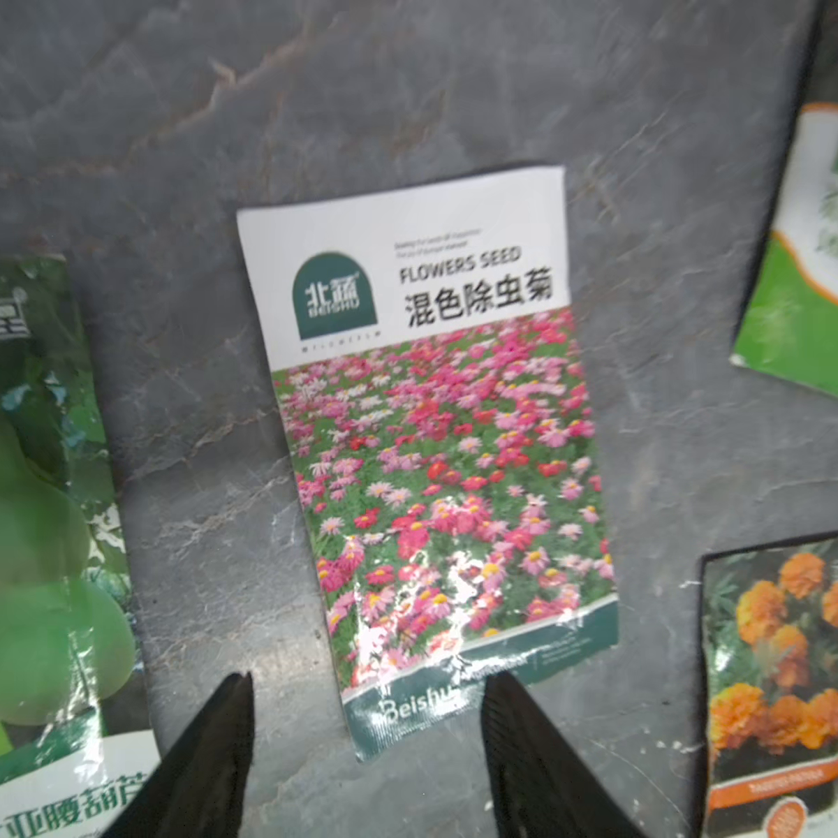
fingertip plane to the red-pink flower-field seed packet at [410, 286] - 92 mm
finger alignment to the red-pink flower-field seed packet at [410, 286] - right by 14 mm; up by 57 mm
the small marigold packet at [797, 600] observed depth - 215 mm
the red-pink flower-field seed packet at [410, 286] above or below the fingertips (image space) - above
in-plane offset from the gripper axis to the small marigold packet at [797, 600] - right by 198 mm; down by 77 mm
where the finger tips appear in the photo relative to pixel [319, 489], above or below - below
